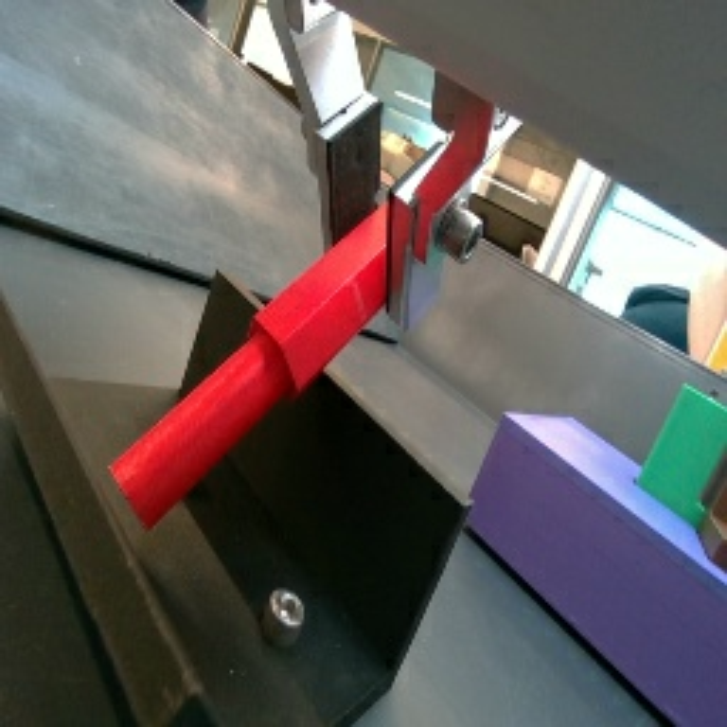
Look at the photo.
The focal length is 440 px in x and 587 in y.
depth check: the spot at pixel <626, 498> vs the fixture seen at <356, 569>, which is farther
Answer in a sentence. The spot at pixel <626, 498> is farther.
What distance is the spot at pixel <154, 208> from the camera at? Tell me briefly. Roughly 12.7 inches.
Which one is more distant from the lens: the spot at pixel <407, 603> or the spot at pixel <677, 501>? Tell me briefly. the spot at pixel <677, 501>
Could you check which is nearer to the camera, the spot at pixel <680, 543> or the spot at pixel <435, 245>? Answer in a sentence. The spot at pixel <435, 245> is the nearer one.
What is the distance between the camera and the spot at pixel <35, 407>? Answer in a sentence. It's roughly 3.2 inches from the lens.
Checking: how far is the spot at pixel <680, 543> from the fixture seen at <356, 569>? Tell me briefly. Looks like 6.2 inches.
